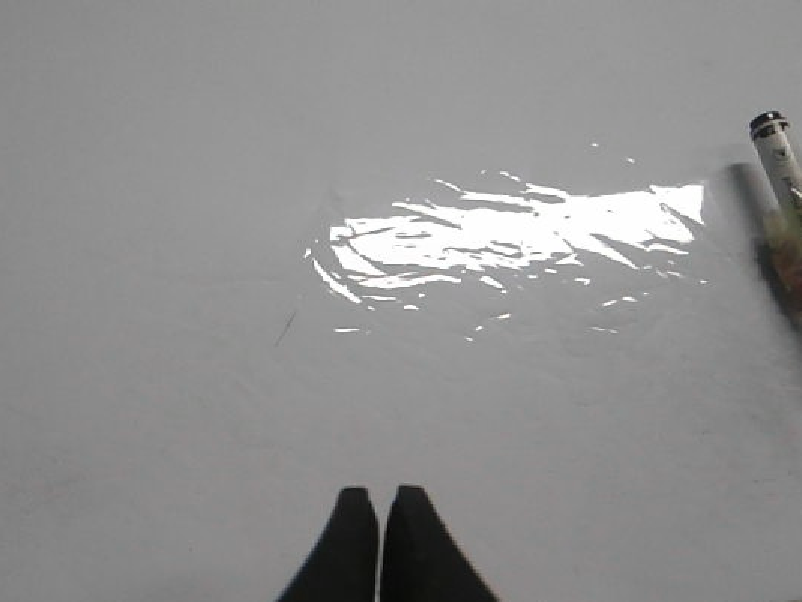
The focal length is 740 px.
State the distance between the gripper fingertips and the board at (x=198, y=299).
19.9 centimeters.
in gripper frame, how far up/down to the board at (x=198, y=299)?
Down 2.0 centimeters.
